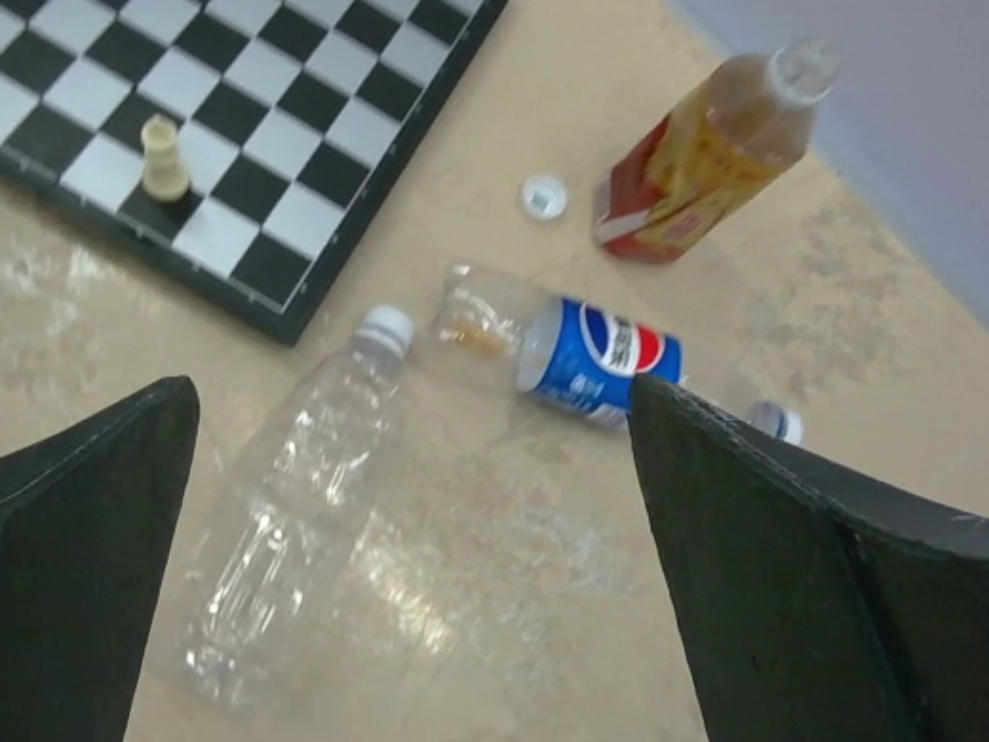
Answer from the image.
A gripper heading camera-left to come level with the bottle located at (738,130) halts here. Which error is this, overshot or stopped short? Overshot.
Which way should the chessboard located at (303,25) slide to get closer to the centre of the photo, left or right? Right.
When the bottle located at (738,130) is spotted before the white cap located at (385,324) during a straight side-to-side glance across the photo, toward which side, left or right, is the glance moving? Left.
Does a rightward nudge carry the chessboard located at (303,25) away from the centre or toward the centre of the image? Toward the centre.
